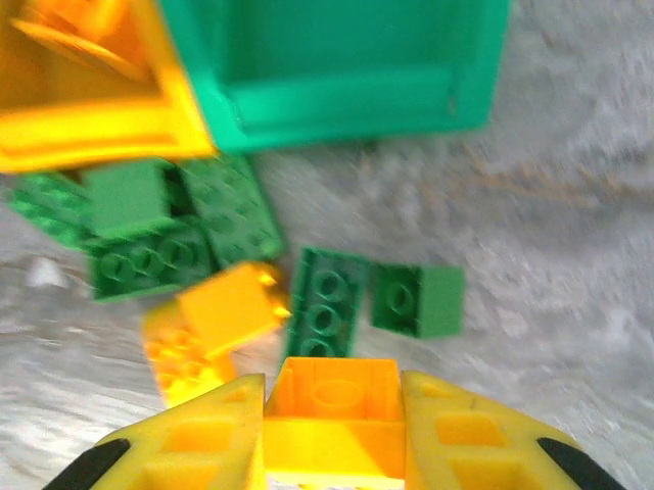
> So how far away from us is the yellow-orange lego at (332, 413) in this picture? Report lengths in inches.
3.1 in
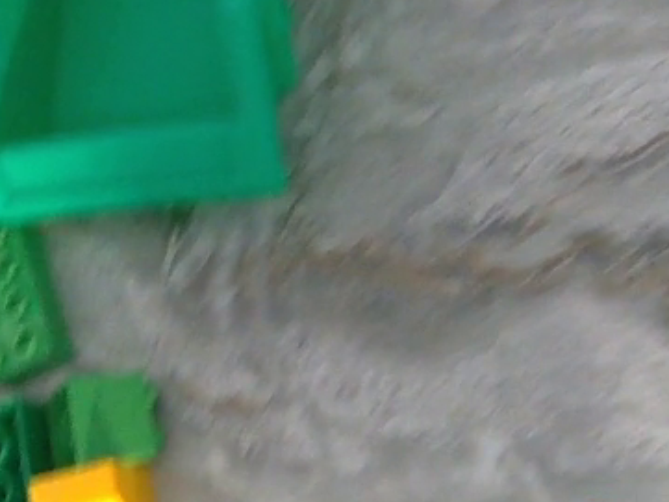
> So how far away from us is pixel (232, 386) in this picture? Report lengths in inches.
10.3 in
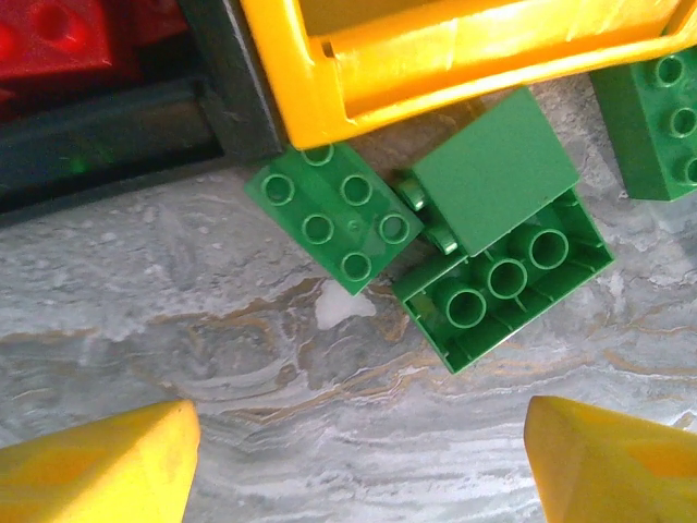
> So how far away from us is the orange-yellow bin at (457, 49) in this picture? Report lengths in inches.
4.0 in
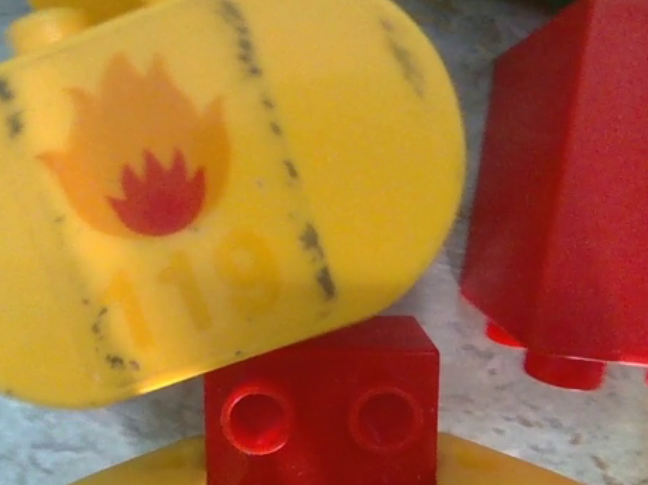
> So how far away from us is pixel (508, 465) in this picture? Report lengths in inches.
3.0 in
